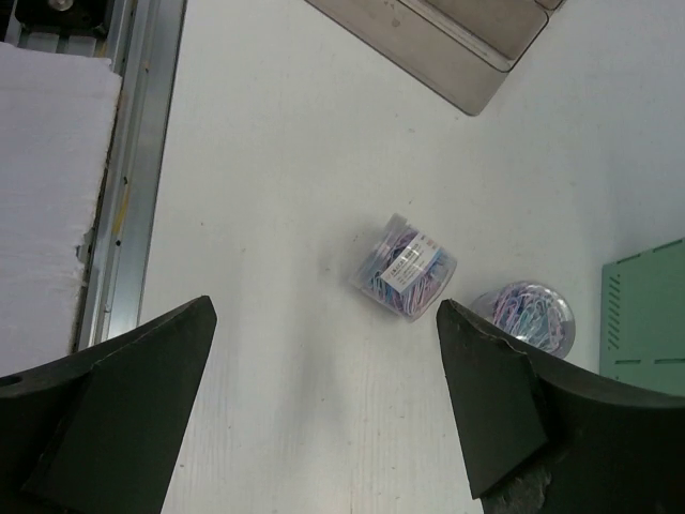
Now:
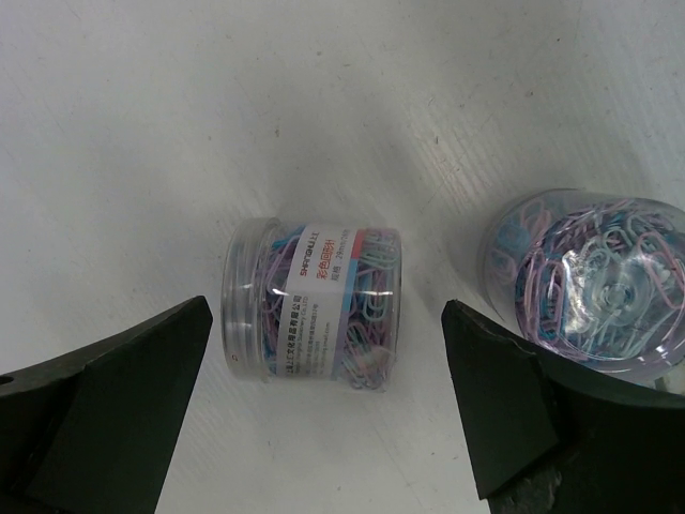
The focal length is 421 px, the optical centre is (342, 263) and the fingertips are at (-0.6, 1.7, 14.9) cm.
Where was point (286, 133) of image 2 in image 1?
[414, 206]
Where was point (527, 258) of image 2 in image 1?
[499, 298]
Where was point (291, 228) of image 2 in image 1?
[414, 231]
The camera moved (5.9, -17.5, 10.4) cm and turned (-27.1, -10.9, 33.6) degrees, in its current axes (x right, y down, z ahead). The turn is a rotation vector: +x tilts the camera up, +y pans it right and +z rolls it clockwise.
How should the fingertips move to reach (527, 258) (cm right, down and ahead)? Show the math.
In image 1: (499, 298)
Lens distortion: small
Without the rotation = (499, 298) rotated by (27.1, 10.9, -33.6) degrees = (550, -55)
Disparity in y = -55 - 258 = -313 px
Pixels from centre = -55 - 263 = -318 px
Depth = (focal length × move down - pixels from centre × move ahead) / disparity = (421 × (-17.5) - (-318) × 10.4) / (-313) = (-7367.5 - (-3307.2)) / (-313) = -4060.3 / (-313) = 13.0 cm
Right of the camera = (x - centre x) × depth / focal length = (527 - 342) × 13.0 / 421 = 5.7 cm
Down from the camera = (y - centre y) × depth / focal length = (258 - 263) × 13.0 / 421 = -0.2 cm
From the fingertips = (right, down, depth) - fingertips = (5.7, -0.2, 13.0) - (-0.6, 1.7, 14.9) = (6.3, -1.9, -1.9) cm
If I closed now, would that point be between the fingertips? no
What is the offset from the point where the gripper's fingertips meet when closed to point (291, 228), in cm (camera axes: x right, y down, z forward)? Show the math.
In image 1: (414, 231)
Lens distortion: small
Without the rotation = (414, 231) rotated by (27.1, 10.9, -33.6) degrees = (414, -64)
Disparity in y = -64 - 228 = -292 px
Pixels from centre = -64 - 263 = -327 px
Depth = (focal length × move down - pixels from centre × move ahead) / disparity = (421 × (-17.5) - (-327) × 10.4) / (-292) = (-7367.5 - (-3400.8)) / (-292) = -3966.7 / (-292) = 13.6 cm
Right of the camera = (x - centre x) × depth / focal length = (291 - 342) × 13.6 / 421 = -1.6 cm
Down from the camera = (y - centre y) × depth / focal length = (228 - 263) × 13.6 / 421 = -1.1 cm
From the fingertips = (right, down, depth) - fingertips = (-1.6, -1.1, 13.6) - (-0.6, 1.7, 14.9) = (-1.0, -2.8, -1.3) cm
If I closed now, would that point be between the fingertips? no
